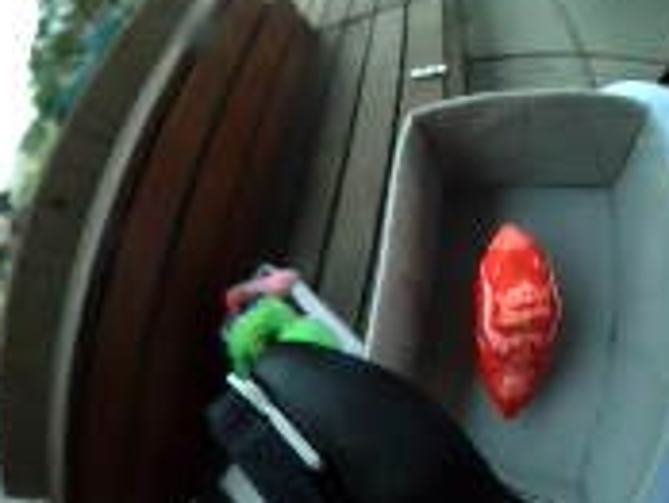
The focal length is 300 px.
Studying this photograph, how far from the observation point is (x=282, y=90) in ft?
3.297

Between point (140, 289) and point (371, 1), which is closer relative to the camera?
point (140, 289)

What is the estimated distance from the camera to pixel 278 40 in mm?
971

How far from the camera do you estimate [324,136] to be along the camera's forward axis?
37.86 inches

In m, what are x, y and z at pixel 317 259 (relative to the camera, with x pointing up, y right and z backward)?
(-0.022, -0.048, -0.864)

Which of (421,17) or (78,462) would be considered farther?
(421,17)

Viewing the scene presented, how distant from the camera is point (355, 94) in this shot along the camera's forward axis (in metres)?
0.948

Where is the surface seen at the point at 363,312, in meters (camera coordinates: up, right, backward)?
(-0.153, 0.075, -0.757)

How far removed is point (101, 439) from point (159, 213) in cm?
73.0

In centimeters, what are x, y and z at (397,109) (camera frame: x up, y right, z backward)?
(42.4, 20.9, -86.4)

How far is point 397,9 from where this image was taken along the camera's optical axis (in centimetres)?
96.1

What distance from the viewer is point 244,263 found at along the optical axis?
0.945m

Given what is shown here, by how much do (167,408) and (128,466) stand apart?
256mm

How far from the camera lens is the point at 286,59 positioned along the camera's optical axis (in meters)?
1.009

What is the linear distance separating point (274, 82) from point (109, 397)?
1.195m

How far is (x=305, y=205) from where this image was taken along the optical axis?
931 millimetres

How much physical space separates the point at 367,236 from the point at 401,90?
0.484 metres

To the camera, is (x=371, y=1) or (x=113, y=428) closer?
(x=113, y=428)

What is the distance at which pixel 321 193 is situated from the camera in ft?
3.000

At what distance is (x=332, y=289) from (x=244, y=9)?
1032 mm

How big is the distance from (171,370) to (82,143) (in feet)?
2.598
